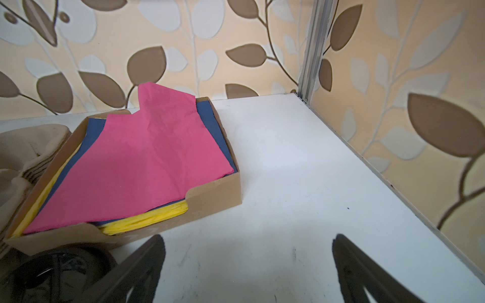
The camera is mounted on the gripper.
Prompt: Quick one: fingertip distance to the cardboard tray near [215, 194] in inches?
Response: ~4.2 inches

Prompt: Quick one: fingertip distance to the round black lid near [52, 273] in inches?
Response: ~7.0 inches

Prompt: Quick one: fingertip distance to the pink sheet near [141, 162] in inches?
Response: ~7.3 inches

